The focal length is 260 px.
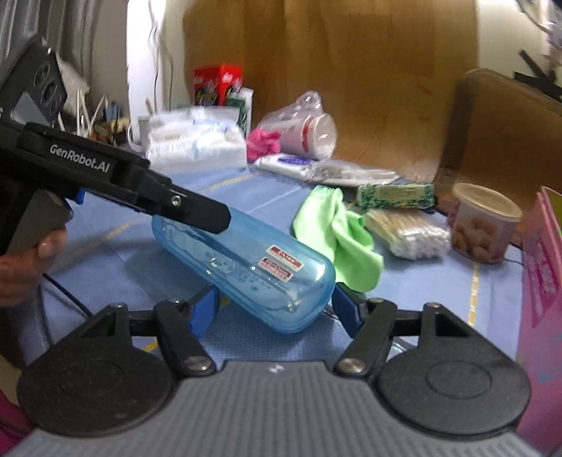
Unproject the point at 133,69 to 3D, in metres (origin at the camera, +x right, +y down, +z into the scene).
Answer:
(-0.472, -0.522, 0.671)

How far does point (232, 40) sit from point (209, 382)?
735 millimetres

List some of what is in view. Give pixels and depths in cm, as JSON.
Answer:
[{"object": "green packet", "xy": [393, 197], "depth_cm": 23.8}, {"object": "pink fabric", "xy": [263, 139], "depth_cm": 42.3}, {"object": "snack cup", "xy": [485, 225], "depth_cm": 18.7}, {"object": "translucent blue case", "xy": [246, 260], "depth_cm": 13.9}, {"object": "green cloth", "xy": [337, 232], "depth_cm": 22.2}, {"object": "white tissue pack", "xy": [197, 141], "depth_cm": 37.8}]

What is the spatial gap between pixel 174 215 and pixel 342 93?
48.8cm

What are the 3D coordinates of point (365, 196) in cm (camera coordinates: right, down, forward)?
(9.1, -2.8, 24.9)

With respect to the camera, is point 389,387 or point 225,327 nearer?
point 389,387

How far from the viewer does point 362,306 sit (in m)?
0.097

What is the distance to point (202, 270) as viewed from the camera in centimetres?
14.5

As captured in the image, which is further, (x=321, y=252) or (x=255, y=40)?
(x=255, y=40)

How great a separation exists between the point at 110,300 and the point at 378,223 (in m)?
0.242

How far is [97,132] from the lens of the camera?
69.3 cm

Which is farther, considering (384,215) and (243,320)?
(384,215)

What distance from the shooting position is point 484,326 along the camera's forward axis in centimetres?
13.5

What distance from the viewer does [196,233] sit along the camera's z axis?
156 millimetres

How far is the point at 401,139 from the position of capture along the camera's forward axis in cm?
45.7

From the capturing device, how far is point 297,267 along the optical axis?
0.132 m

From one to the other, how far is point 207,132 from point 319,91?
11.18 inches

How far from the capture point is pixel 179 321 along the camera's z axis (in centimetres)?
7.6
